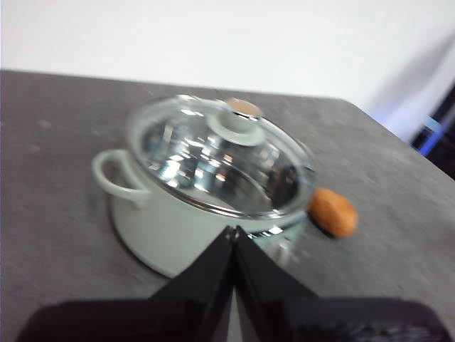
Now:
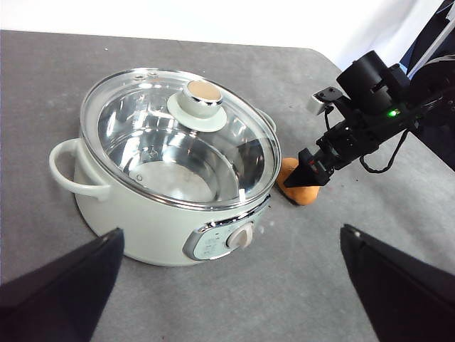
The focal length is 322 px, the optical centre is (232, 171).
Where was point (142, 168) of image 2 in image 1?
hidden
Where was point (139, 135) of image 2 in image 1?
[177, 160]
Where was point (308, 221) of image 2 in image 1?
[345, 255]
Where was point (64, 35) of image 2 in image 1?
[113, 80]
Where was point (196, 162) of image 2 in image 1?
[229, 188]
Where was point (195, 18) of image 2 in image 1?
[231, 68]
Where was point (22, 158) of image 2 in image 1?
[67, 178]
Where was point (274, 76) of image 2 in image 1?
[304, 120]
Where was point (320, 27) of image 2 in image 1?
[348, 78]
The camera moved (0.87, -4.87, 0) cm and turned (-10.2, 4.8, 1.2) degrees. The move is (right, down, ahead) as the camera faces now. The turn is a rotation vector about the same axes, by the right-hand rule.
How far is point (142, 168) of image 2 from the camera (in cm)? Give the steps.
Match in image 1: hidden, so can't triangulate
Depth ≈ 47.8 cm
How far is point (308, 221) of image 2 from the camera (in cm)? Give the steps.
Match in image 1: (345, 255)
Lens distortion: small
With the camera's turn undone = (345, 255) rotated by (10.2, -4.8, -1.2) degrees = (314, 193)
Disparity in y = 193 - 221 = -28 px
Pixels from centre = 193 - 171 = 22 px
Depth = (focal length * move down - pixels from centre * move ahead) / disparity = (322 * (-4.87) - 22 * 0) / (-28) = (-1568.14 - 0) / (-28) = -1568.14 / (-28) = 56.0 cm
